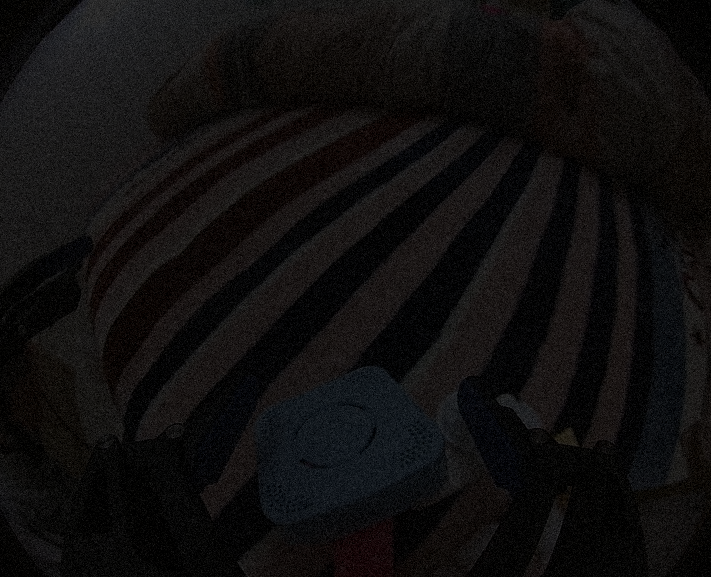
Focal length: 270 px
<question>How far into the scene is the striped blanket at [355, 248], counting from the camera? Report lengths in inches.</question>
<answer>9.0</answer>
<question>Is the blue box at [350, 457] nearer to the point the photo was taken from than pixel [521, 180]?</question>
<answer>Yes.</answer>
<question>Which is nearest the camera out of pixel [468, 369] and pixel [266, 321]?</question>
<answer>pixel [468, 369]</answer>
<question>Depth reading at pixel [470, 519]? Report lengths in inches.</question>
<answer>4.3</answer>
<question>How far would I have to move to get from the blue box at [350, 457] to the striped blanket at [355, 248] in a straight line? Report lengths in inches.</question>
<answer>6.7</answer>
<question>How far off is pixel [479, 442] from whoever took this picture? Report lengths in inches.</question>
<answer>3.3</answer>
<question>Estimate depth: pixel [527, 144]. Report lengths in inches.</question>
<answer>13.0</answer>
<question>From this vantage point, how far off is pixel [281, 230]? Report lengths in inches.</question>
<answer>10.0</answer>
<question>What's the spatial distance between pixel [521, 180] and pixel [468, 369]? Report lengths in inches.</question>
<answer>10.5</answer>
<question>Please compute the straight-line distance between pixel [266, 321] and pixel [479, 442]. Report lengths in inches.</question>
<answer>6.5</answer>
